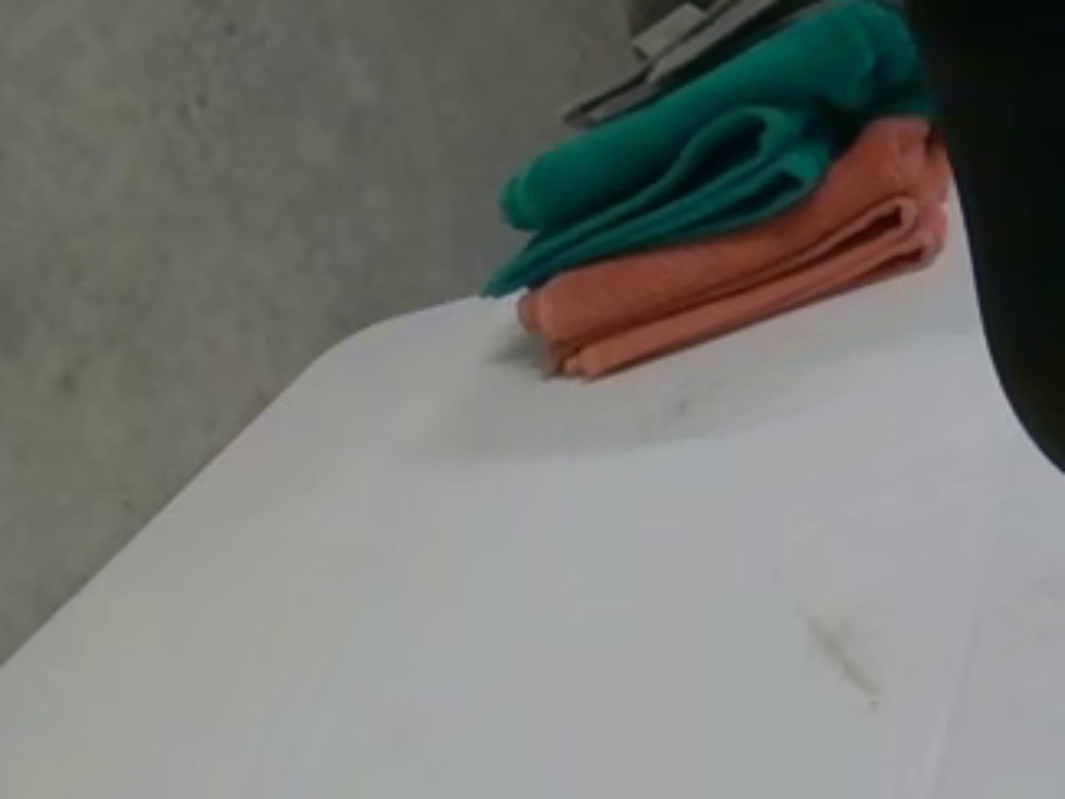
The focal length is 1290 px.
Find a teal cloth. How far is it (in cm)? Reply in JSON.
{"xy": [745, 139], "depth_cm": 61.0}
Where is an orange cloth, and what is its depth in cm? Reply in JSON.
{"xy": [870, 227], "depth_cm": 59.9}
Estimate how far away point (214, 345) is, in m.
0.914
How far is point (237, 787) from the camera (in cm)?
48.7
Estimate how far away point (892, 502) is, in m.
0.444
